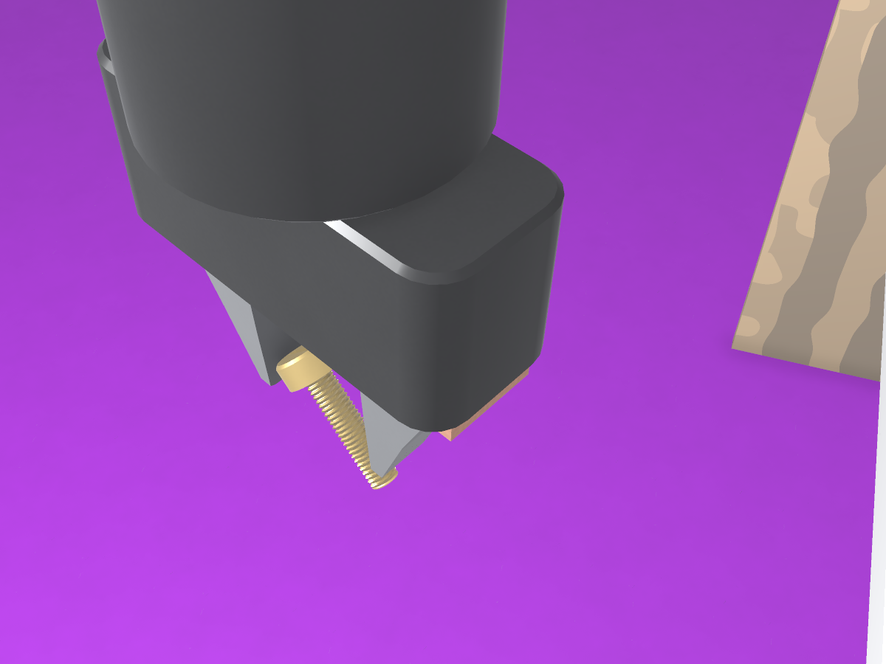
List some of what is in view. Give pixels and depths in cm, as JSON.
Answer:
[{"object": "bolt", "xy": [334, 405], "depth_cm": 26.4}]

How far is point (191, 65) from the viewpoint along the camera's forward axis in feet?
0.506

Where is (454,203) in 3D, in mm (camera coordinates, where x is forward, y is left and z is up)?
(182, -2, 22)

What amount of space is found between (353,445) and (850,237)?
1389 millimetres

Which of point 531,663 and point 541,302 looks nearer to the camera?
point 541,302

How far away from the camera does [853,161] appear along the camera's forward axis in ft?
4.662

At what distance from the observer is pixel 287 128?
0.523ft

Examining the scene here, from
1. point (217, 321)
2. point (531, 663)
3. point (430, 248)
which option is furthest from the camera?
point (217, 321)

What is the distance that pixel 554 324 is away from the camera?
5.817ft

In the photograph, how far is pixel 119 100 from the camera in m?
0.210

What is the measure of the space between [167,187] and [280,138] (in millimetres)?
65

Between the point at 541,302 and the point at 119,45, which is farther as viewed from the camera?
the point at 541,302

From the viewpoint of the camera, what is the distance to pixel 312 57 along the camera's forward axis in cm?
15.0

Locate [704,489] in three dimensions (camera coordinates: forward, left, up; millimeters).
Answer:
(1560, -380, -229)

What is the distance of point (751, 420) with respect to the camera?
1643 millimetres

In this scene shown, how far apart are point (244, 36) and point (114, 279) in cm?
177.4

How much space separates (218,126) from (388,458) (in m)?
0.103

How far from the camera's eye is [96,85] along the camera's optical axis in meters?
2.205
